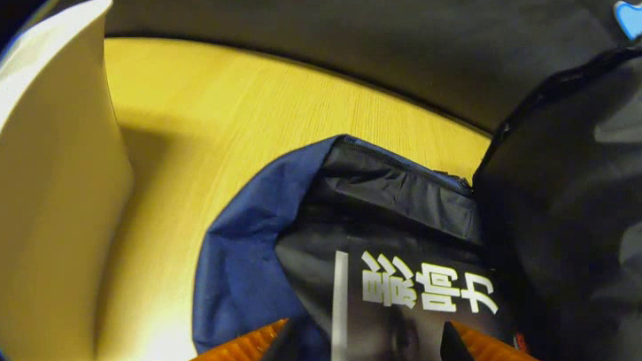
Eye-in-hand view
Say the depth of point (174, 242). 8.0 inches
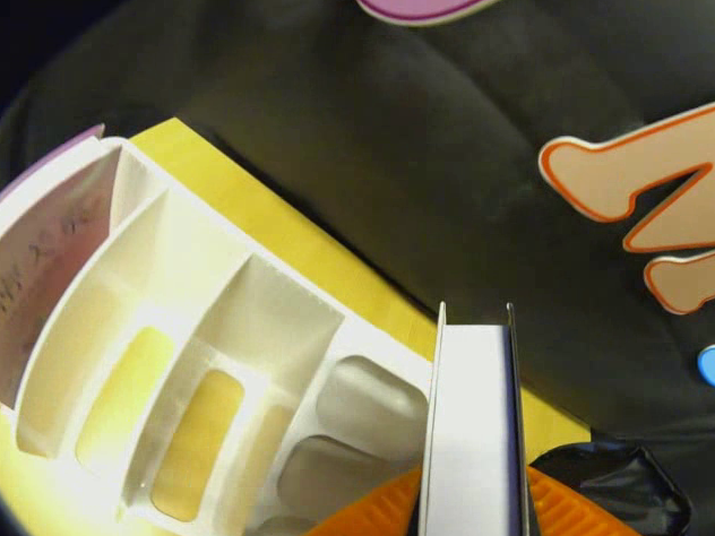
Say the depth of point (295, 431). 7.7 inches
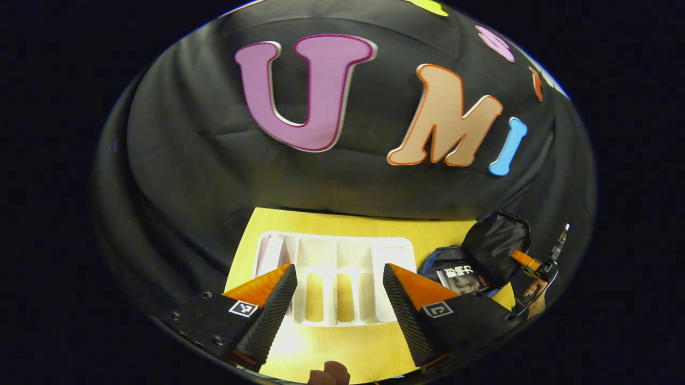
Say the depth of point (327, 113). 10.0 inches
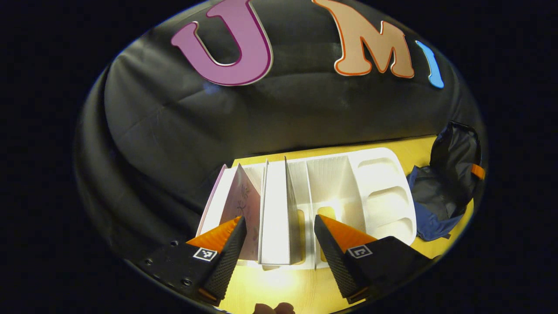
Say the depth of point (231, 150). 20.3 inches
